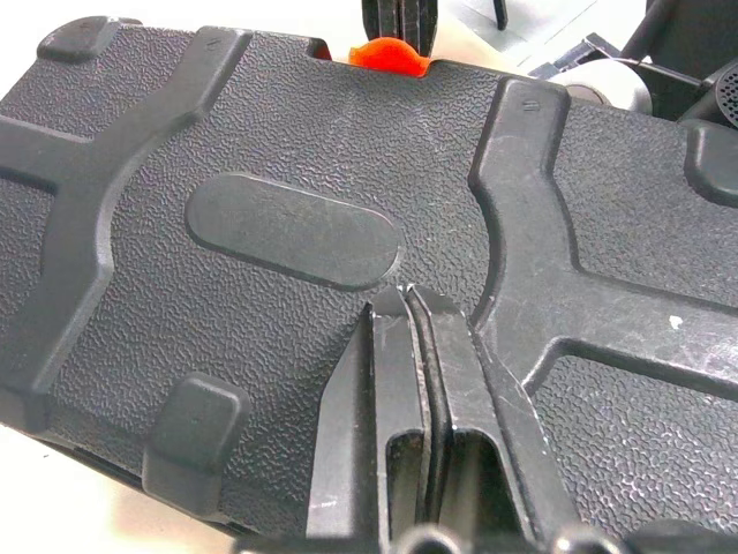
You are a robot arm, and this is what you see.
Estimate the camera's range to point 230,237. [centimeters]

About 13.9 centimeters.

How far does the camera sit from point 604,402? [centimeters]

About 10.4 centimeters.

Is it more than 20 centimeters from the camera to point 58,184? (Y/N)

N.

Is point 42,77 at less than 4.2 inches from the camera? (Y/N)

N.

